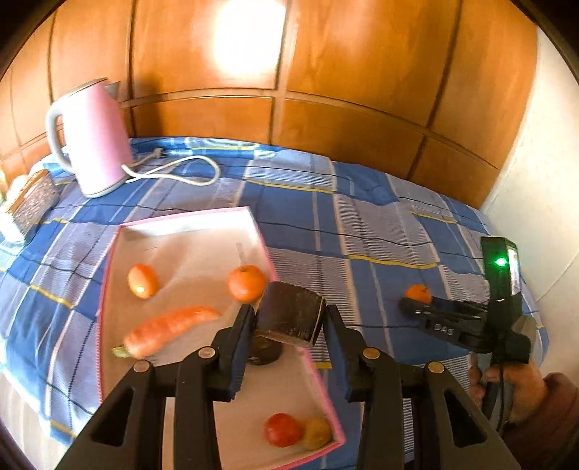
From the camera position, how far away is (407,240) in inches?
14.11

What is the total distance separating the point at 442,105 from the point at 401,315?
0.54m

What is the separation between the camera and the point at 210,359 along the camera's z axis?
69 millimetres

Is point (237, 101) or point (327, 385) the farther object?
point (237, 101)

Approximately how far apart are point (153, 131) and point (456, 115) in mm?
803

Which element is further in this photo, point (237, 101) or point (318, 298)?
point (237, 101)

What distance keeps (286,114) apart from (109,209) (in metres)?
0.43

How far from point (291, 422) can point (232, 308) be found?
12.9cm

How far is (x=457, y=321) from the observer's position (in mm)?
155

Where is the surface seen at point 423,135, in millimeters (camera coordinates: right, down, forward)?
(360, -308, 448)

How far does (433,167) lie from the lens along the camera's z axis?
51.0 cm

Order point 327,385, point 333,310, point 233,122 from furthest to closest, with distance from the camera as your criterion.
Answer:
point 233,122 > point 327,385 > point 333,310

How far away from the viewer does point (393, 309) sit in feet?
0.83

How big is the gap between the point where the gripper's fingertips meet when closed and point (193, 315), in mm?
111

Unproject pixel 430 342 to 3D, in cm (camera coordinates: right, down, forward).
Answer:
(18.0, 11.5, 22.2)

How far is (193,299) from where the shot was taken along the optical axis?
22.3 cm

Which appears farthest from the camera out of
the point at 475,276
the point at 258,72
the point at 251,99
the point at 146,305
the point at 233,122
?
the point at 233,122

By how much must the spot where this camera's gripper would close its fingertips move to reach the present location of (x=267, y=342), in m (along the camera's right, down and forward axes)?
(-0.017, 0.045, 0.053)

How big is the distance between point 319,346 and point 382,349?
0.243 ft

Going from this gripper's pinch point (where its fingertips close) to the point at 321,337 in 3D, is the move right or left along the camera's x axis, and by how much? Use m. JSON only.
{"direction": "right", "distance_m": 0.035}

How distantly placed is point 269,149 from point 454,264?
480 mm

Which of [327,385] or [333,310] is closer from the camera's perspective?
[333,310]

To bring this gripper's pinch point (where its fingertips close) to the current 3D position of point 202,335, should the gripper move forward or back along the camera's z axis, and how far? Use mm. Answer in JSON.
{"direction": "forward", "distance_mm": 66}

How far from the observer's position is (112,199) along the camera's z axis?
1.064 ft

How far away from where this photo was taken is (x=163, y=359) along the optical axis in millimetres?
170

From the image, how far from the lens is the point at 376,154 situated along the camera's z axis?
1.655 feet

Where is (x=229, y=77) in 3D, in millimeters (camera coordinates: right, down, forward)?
(-128, -385, 367)
